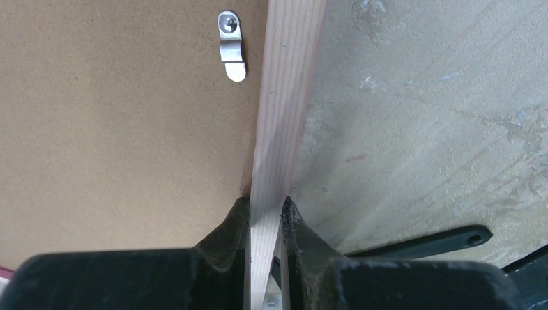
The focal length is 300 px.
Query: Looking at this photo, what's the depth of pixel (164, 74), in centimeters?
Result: About 17.0 centimeters
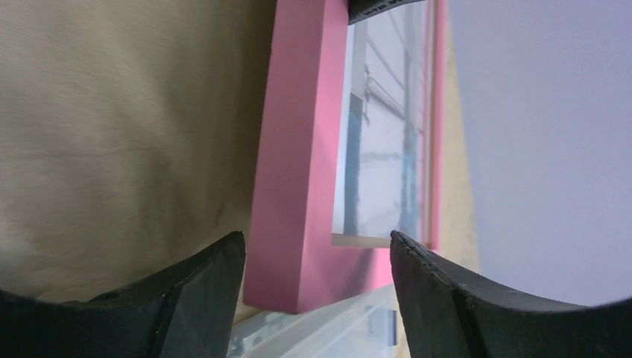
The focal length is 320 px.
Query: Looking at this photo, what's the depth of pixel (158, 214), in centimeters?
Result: About 13.6 centimeters
